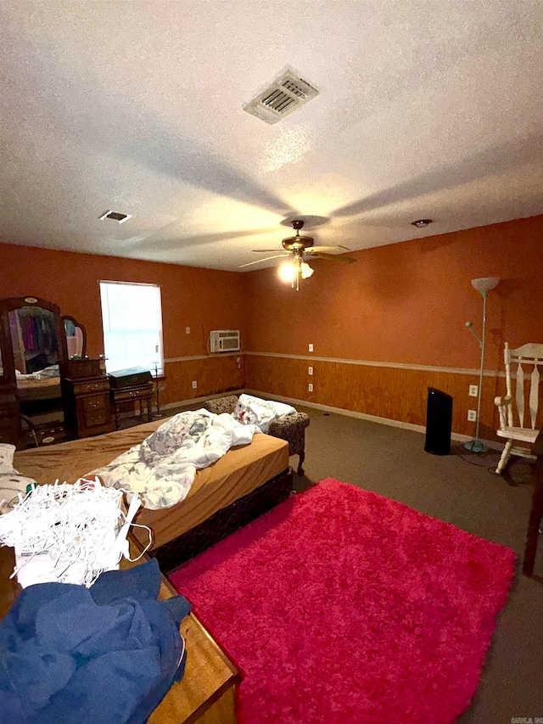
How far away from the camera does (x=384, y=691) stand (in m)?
1.30

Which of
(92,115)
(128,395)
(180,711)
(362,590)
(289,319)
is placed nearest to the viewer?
(180,711)

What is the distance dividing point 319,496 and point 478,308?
8.74 ft

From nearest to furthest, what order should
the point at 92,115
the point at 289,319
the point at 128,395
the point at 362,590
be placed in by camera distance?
the point at 92,115 < the point at 362,590 < the point at 128,395 < the point at 289,319

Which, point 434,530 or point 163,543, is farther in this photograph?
point 434,530

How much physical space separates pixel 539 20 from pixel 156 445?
9.03 feet

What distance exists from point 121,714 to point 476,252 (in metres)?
4.24

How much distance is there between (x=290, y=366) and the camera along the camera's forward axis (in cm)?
556

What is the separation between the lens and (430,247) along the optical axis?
12.5 ft

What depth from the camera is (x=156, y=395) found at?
193 inches

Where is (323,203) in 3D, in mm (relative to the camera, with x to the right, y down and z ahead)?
(430, -1306, 2682)

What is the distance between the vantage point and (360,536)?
2195 millimetres

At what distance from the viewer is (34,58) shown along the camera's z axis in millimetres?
1192

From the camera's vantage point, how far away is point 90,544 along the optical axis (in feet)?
3.11

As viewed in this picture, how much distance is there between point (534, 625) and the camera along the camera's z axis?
5.16ft

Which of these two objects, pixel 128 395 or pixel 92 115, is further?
pixel 128 395

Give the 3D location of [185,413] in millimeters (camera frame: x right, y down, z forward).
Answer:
(-686, 412, 2596)

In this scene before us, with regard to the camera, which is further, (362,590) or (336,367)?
(336,367)

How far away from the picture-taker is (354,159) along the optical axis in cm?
196

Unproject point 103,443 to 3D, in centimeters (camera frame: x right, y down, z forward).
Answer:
(-132, 64, 256)

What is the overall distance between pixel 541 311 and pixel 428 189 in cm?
179

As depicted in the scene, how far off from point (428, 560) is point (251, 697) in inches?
49.0

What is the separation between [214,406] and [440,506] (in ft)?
6.85
